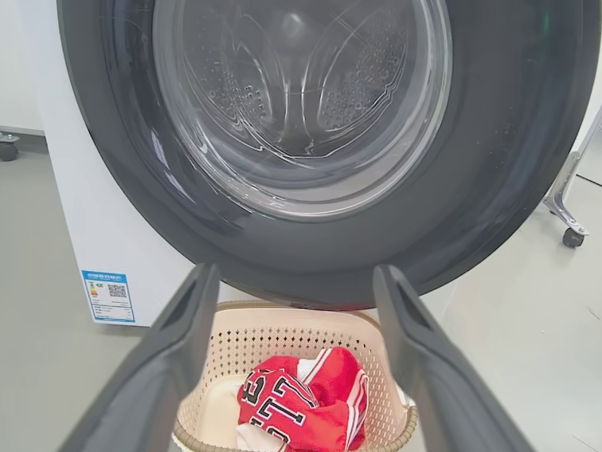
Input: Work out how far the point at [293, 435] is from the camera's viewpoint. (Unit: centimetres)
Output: approx. 42.9 cm
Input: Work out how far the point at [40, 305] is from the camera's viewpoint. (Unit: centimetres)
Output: approx. 61.0 cm
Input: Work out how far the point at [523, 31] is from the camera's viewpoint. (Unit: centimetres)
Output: approx. 28.1 cm
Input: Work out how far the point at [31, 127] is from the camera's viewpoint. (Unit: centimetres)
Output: approx. 104.9 cm
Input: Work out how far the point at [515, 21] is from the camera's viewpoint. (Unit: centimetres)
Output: approx. 28.2 cm
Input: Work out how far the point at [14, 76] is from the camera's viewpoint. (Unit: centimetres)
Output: approx. 98.0 cm
